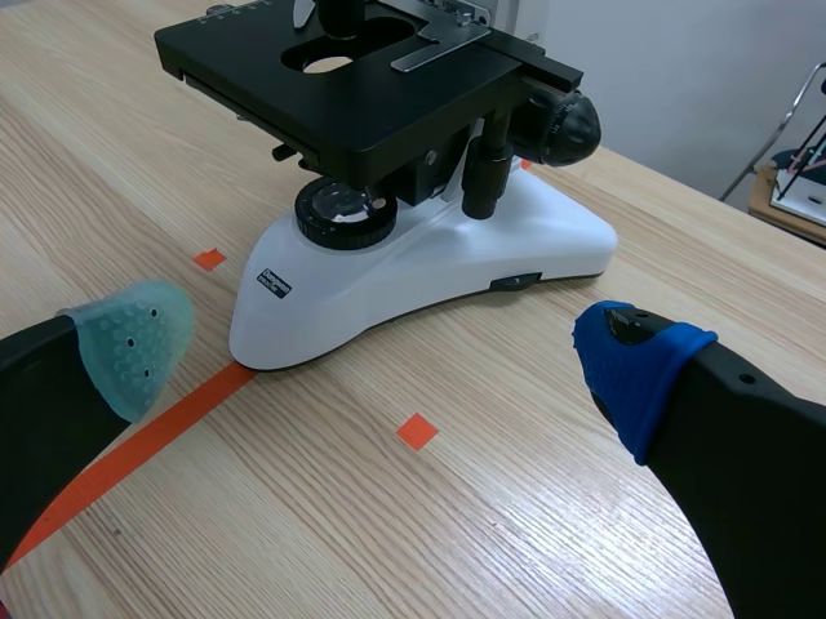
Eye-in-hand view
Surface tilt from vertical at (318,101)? 89 degrees.
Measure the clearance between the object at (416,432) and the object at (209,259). 19.7 centimetres.
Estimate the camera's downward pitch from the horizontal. 51 degrees.
